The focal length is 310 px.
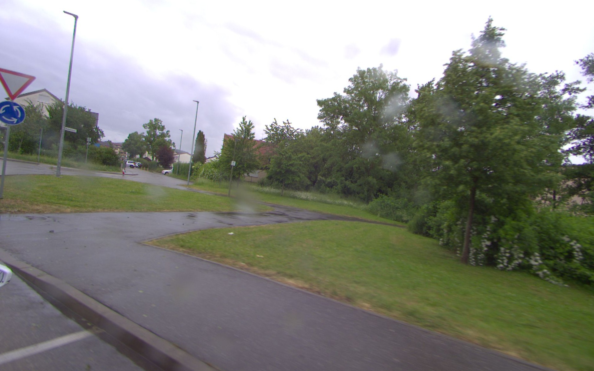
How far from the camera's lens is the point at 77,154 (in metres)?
37.1

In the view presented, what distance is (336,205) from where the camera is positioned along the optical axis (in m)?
30.2

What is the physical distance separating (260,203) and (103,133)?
113 ft

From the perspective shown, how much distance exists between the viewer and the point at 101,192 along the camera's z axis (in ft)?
42.7

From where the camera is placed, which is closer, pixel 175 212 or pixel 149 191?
pixel 175 212

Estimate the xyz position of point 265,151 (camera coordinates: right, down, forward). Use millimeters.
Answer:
(-5517, -6932, 52140)

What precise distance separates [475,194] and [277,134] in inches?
1580

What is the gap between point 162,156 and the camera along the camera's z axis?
73.4 meters

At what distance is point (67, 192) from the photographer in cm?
1098

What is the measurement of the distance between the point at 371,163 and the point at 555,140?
29048 mm

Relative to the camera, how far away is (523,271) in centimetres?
903

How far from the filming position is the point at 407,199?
28464 millimetres

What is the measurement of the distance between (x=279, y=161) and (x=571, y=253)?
2477 cm

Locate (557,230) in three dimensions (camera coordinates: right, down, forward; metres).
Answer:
(7.54, 1.02, 8.88)

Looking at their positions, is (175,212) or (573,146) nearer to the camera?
(175,212)

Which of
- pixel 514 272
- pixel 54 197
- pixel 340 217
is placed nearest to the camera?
pixel 514 272

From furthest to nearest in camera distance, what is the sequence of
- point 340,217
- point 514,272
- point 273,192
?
point 273,192 > point 340,217 > point 514,272

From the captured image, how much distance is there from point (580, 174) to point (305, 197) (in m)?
21.1

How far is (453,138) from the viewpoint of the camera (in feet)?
28.5

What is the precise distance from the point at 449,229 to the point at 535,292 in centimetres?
404

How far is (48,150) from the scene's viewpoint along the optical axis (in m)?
43.3

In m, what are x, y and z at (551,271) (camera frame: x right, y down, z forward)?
(6.91, 2.05, 8.33)
